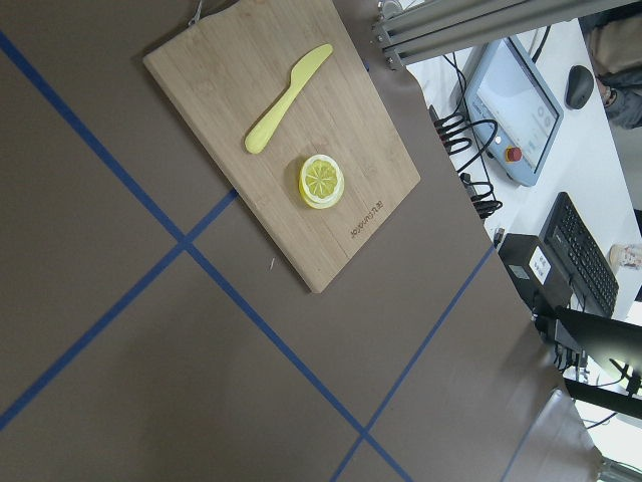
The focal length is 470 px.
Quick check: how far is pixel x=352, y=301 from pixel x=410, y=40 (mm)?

Somewhere around 350 mm.

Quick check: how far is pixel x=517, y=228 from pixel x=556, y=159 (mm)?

Somewhere around 224 mm.

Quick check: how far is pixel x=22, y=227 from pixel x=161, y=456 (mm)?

Somewhere around 277 mm.

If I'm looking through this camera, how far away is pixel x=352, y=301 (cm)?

Pixel x=352, y=301 sits about 64.8 cm away.

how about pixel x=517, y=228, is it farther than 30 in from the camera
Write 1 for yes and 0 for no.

1

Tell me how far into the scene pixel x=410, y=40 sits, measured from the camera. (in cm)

Roughly 59.3 cm.

